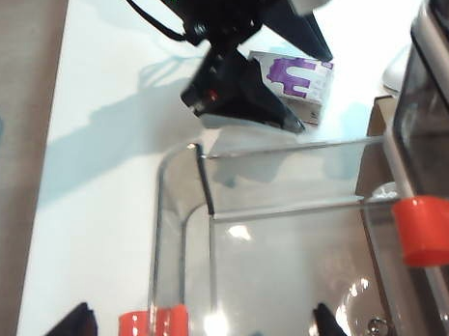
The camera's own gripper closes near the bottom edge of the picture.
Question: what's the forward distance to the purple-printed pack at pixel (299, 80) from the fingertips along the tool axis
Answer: I'd say 27.1 cm.

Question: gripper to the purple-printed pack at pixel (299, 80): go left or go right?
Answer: I'm going with right.

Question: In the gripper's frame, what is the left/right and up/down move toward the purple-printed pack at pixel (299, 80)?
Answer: Move the gripper 4.7 cm to the right and 5.7 cm down.

